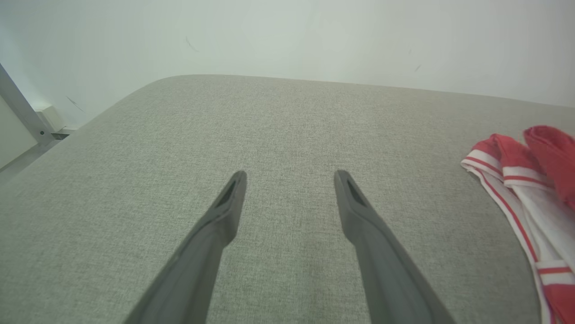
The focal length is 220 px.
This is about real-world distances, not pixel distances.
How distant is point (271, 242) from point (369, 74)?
55.8 cm

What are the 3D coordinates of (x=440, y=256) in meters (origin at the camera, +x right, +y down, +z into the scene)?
(0.113, 0.069, 0.155)

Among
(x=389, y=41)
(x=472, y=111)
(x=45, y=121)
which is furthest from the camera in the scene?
(x=45, y=121)

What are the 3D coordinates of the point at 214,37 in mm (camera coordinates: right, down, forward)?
(-184, -315, 561)

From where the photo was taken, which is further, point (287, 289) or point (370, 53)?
point (370, 53)

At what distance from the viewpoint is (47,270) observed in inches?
5.62

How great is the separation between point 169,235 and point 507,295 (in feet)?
0.808

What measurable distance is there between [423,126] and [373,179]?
0.430 ft

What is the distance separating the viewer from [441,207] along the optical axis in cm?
18.4

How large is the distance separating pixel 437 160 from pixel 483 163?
0.039 m

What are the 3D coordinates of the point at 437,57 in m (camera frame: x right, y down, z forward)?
(0.372, -0.260, 0.540)

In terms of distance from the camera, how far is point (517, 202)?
18.9cm

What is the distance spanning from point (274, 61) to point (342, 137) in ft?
1.367

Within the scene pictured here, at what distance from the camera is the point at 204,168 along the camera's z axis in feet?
0.707

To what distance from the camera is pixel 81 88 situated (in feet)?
2.236

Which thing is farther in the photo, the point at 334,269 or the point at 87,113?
the point at 87,113

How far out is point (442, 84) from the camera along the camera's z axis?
57.5 cm

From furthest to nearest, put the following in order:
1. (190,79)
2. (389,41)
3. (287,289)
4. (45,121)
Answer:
(45,121)
(389,41)
(190,79)
(287,289)

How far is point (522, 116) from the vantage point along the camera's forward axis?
325mm

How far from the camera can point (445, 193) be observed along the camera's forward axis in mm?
195

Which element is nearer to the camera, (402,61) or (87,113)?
(402,61)

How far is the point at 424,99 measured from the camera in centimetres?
35.7

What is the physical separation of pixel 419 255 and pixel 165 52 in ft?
2.330
